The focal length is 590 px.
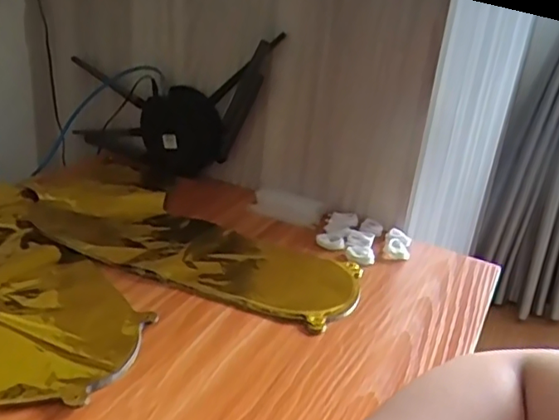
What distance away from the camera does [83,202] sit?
675 mm

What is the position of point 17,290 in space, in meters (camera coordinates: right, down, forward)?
(-0.227, 0.069, 0.513)

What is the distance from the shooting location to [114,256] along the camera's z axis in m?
0.576

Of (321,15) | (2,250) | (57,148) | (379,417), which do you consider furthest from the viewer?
(57,148)

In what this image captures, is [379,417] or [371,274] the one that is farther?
[371,274]

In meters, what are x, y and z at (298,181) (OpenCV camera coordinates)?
(0.026, -0.039, 0.805)

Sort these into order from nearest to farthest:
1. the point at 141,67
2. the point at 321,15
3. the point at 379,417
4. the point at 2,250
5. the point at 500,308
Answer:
the point at 379,417
the point at 2,250
the point at 321,15
the point at 141,67
the point at 500,308

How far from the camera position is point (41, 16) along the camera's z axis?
81.7cm

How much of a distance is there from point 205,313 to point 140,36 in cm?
42.0

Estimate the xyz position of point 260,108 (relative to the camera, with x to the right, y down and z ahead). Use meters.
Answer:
(-0.024, -0.127, 0.739)

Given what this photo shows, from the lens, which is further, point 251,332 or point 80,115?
point 80,115

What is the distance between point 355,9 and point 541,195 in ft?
4.112

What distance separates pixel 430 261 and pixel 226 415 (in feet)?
1.055

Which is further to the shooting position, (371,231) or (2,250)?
(371,231)

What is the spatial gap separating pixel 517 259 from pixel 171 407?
1582 mm

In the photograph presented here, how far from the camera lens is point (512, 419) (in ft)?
1.116

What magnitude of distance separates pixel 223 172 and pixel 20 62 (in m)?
0.360

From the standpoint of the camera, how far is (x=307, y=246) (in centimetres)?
64.3

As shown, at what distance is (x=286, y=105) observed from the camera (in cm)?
72.8

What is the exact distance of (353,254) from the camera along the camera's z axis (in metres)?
0.631

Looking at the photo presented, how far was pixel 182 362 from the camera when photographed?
1.491 feet

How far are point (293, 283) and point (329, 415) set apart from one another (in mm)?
187

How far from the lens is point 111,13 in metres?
0.786
